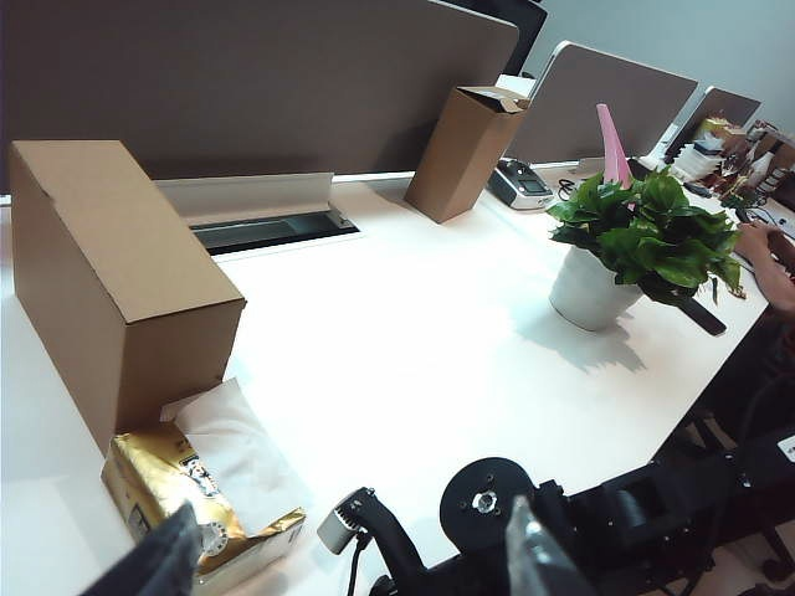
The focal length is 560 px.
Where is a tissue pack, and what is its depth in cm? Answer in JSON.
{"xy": [199, 491], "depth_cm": 42.5}
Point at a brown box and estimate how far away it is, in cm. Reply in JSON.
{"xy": [119, 287], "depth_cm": 40.1}
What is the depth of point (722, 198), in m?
2.43
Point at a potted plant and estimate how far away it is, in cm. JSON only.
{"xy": [627, 248], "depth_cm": 86.8}
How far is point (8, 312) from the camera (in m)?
0.56
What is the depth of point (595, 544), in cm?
36.8
